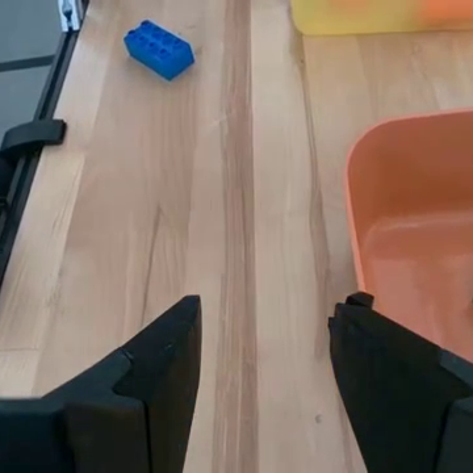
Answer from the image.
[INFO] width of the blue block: 35 mm
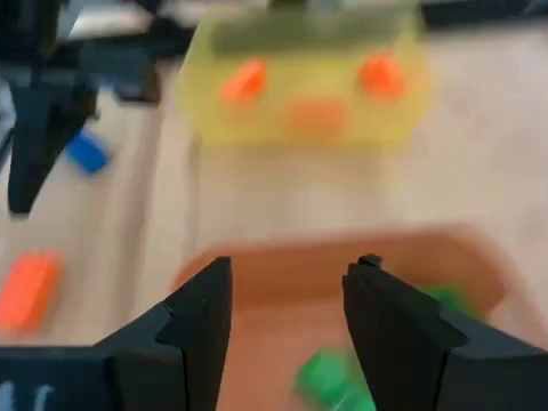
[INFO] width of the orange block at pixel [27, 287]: 39 mm
